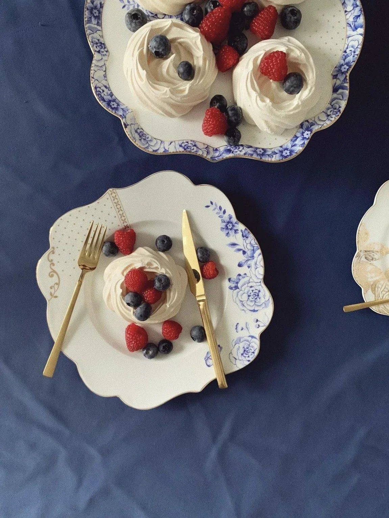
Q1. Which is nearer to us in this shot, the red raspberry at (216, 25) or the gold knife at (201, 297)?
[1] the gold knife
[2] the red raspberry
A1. 2

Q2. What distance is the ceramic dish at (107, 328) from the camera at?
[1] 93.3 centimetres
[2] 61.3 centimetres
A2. 2

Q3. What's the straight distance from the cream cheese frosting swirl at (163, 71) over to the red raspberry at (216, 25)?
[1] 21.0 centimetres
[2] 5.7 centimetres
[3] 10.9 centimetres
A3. 2

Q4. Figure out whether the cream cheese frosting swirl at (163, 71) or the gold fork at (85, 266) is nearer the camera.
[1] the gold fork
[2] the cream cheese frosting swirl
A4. 2

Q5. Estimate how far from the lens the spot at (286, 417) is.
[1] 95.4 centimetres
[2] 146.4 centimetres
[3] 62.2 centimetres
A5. 3

